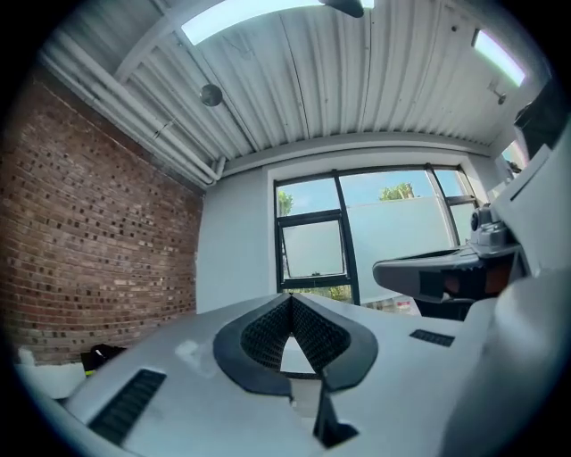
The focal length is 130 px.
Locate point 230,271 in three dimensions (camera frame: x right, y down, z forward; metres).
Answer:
(-0.719, 0.552, 1.556)

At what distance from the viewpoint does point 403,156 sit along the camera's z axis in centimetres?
150.0

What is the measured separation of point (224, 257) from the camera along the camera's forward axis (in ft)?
5.345

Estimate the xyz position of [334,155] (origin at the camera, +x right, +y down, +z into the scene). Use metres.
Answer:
(0.614, -0.968, 1.646)

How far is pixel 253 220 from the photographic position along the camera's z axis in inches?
65.43

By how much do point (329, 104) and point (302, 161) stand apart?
0.785 metres

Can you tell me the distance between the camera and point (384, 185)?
5.651 ft

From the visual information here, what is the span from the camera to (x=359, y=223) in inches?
65.77

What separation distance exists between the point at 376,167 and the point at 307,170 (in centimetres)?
110.2

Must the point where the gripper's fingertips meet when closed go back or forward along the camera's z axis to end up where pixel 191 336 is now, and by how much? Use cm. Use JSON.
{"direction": "back", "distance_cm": 6.5}

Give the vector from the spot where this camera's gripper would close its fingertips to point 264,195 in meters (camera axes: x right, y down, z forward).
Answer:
(-0.320, -0.463, 1.603)

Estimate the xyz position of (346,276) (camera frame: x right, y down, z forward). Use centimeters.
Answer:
(69.1, 58.3, 148.4)

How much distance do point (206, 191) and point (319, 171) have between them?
6.199 feet

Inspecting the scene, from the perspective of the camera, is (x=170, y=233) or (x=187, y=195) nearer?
(x=170, y=233)

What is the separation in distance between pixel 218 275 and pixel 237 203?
1013mm

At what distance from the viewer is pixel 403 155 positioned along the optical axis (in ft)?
4.855

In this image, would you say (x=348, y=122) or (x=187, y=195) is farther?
(x=187, y=195)

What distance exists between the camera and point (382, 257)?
58.96 inches

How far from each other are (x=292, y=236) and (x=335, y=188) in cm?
92.4

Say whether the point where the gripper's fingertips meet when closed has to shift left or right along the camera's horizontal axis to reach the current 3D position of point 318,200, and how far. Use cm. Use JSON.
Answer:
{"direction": "right", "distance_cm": 43.4}

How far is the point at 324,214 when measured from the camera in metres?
1.738

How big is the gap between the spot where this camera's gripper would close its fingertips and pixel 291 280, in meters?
1.633

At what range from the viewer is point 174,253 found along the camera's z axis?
1.383 m

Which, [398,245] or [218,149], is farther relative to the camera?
[218,149]

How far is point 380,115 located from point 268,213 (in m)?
1.948
